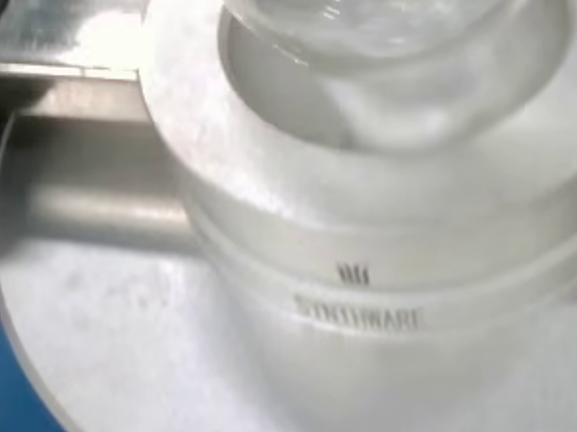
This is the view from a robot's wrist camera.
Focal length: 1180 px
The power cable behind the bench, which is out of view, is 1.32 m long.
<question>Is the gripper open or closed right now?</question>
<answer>I can't tell, because no gripper fingers are clearly visible in this photo.</answer>
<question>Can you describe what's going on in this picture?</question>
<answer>This is a slightly blurry close-up of a silvery metal piece with a round hollow in its top, and rounded clear glass sits in or just above that hollow. The metal piece rests on a pale, round-edged metal surface, with some shiny metal at the left and a patch of blue in the lower left corner.</answer>
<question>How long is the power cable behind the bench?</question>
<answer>The power cable behind the bench is 1.32 m long.</answer>
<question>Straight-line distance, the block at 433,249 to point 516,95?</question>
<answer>2.5 cm</answer>
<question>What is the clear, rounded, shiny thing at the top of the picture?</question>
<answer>It looks like the rounded bottom of a clear glass vessel, probably a flask.</answer>
